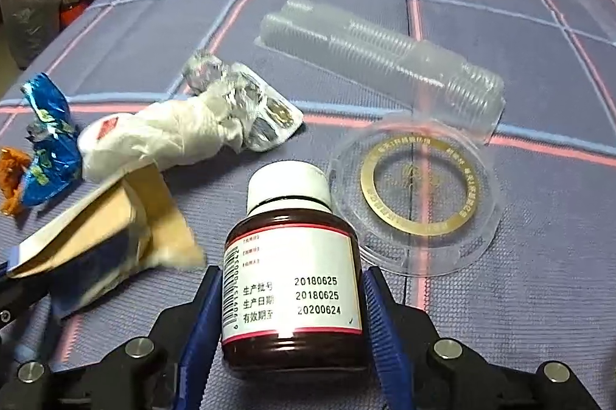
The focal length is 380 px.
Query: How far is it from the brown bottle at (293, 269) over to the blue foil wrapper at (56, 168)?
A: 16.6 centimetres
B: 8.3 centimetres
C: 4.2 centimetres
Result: A
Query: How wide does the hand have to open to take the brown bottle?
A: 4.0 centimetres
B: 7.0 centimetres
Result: A
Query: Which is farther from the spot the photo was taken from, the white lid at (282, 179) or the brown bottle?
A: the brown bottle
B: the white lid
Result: B
